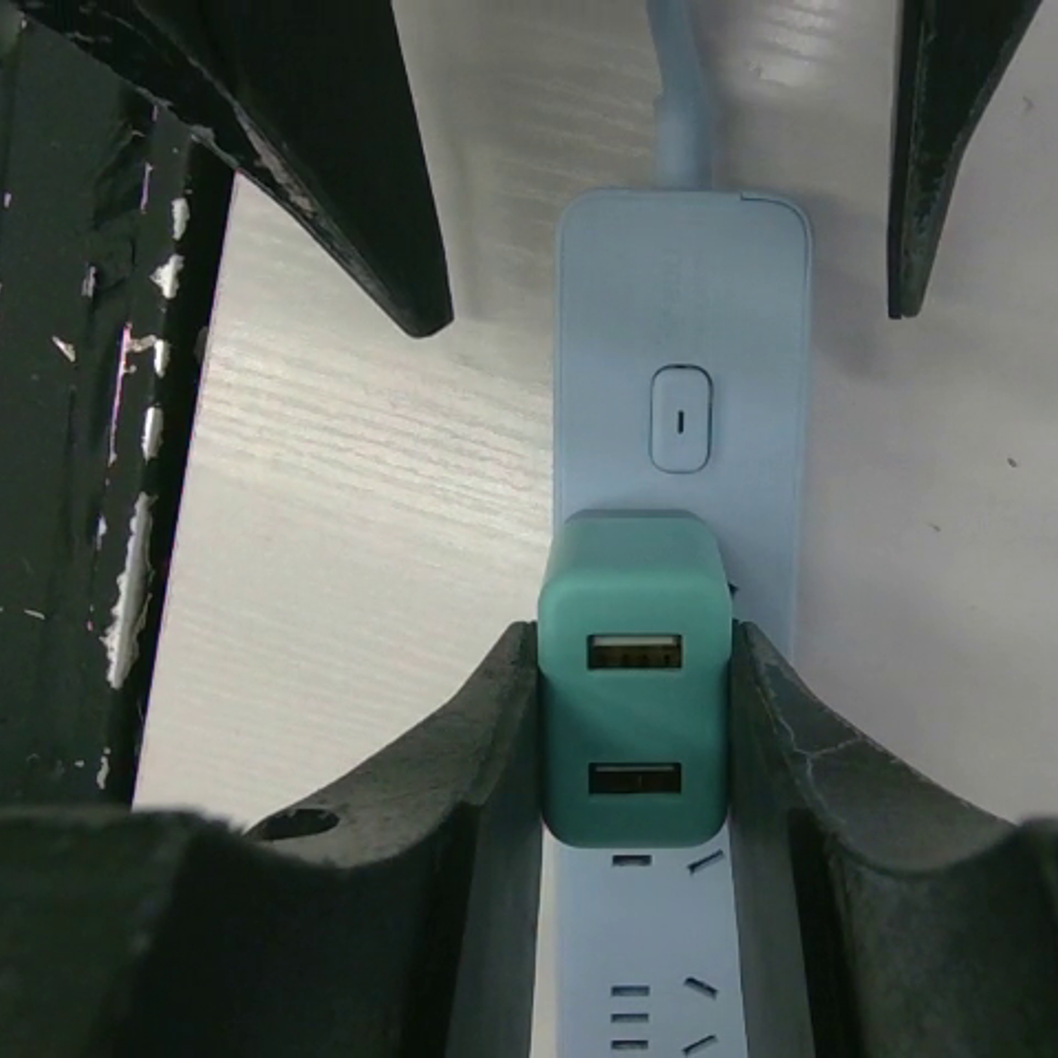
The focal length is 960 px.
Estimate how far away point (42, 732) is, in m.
0.22
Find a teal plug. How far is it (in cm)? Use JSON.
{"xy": [635, 589], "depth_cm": 12.4}
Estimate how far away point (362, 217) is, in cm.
15.4
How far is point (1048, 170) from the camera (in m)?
0.19
